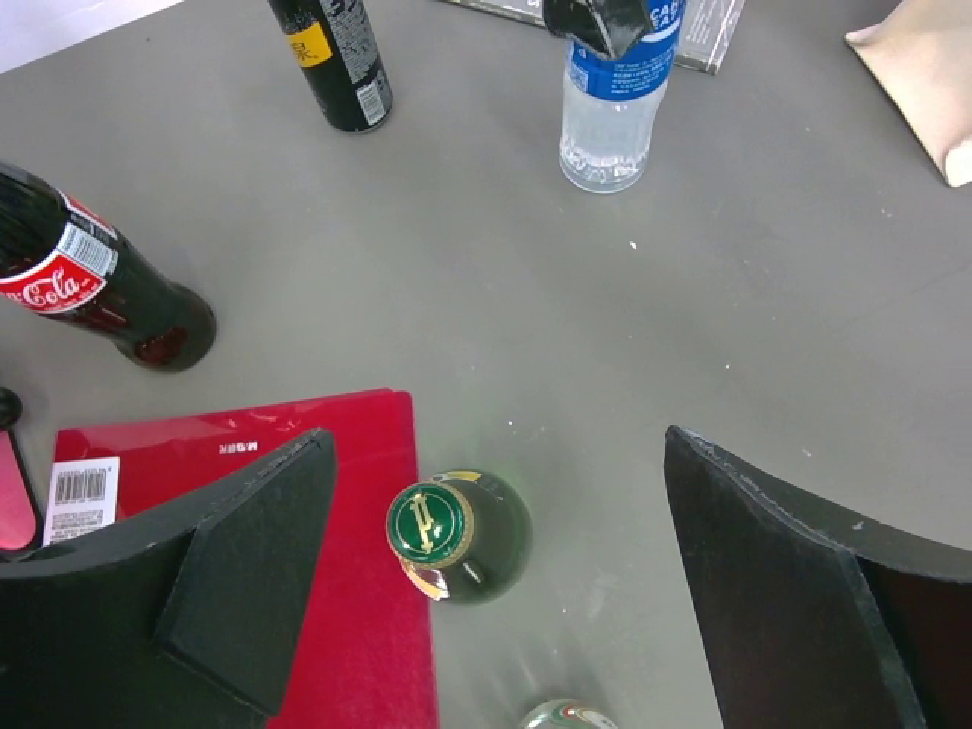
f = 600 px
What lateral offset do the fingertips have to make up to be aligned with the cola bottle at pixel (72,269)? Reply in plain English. Roughly 8.3 inches to the left for the cola bottle at pixel (72,269).
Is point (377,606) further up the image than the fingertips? No.
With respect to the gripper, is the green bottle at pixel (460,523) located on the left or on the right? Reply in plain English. Easy: left.
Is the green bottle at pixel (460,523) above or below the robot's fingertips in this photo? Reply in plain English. In the photo, the green bottle at pixel (460,523) is below the robot's fingertips.
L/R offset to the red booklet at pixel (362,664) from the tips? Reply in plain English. About 3.1 inches to the left, I think.
